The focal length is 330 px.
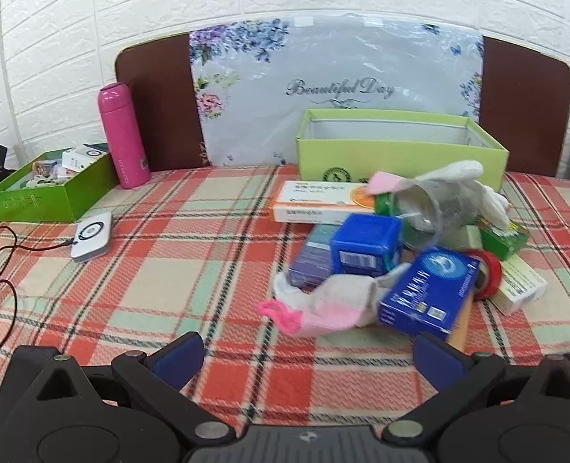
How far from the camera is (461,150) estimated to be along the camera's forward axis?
14.13 inches

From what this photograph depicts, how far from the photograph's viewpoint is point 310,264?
0.31 metres

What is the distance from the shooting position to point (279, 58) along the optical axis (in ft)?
1.56

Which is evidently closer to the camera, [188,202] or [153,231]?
[153,231]

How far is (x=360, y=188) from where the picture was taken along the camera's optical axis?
37.7cm

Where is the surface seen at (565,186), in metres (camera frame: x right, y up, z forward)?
(0.515, 0.095, 0.438)

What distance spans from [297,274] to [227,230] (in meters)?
0.14

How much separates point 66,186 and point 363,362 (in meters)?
0.49

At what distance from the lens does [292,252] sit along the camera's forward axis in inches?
14.13

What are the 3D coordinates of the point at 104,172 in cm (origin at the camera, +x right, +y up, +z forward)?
(-33.7, 11.4, 54.1)

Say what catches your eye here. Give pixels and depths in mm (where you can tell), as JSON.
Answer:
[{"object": "clear plastic cup", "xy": [436, 212]}, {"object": "long blue box", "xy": [429, 294], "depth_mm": 228}, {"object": "red tape roll", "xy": [487, 269], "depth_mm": 254}, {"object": "open light-green box", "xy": [401, 150], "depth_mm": 376}, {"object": "pink bottle", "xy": [122, 137], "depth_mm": 518}, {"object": "pink-and-white sock", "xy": [326, 305]}]

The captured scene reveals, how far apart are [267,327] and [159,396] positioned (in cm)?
21.2

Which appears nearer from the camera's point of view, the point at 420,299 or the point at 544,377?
the point at 544,377

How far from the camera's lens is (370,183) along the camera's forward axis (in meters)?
0.35

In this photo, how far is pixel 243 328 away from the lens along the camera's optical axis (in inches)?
10.90

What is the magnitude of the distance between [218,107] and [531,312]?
0.54 m

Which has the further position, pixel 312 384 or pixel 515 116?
pixel 515 116

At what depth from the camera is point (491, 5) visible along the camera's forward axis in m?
0.38
